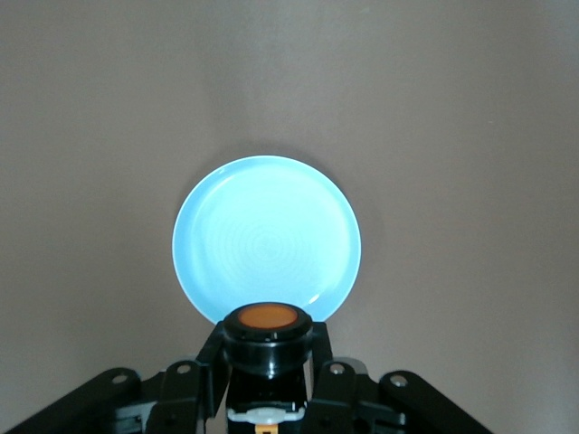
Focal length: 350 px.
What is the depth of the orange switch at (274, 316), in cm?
14.0
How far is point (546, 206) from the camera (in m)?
0.36
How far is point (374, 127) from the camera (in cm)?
34.6
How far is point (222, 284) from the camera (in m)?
0.36
